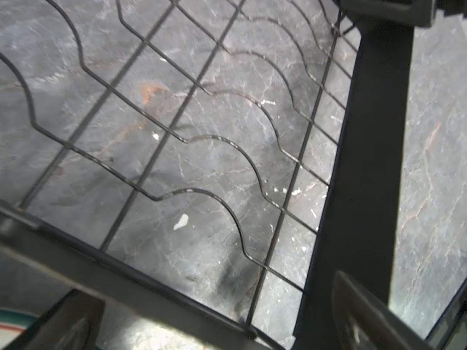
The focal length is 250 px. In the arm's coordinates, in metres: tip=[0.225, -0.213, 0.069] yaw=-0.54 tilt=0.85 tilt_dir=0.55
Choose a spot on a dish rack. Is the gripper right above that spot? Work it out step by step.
Dish rack: pixel (113, 70)
Going straight down, the gripper lands at: (172, 258)
Gap right in the picture ≈ -0.044 m
Gap up in the picture ≈ 0.103 m
Picture right, in the arm's axes = (cos(yaw), sin(yaw)) = (cos(-0.54), sin(-0.54)) = (0.858, -0.514)
Picture up, in the arm's axes = (-sin(yaw), cos(yaw)) = (0.514, 0.858)
Move = gap right × picture right + gap up × picture up = -0.044 × (0.858, -0.514) + 0.103 × (0.514, 0.858) = (0.015, 0.111) m
New position = tip + move = (0.225, -0.213) + (0.015, 0.111) = (0.240, -0.102) m
Length of the move = √(0.015² + 0.111²) = 0.112 m
Lined up (within 0.02 m)? 0.112 ≥ 0.02, so no
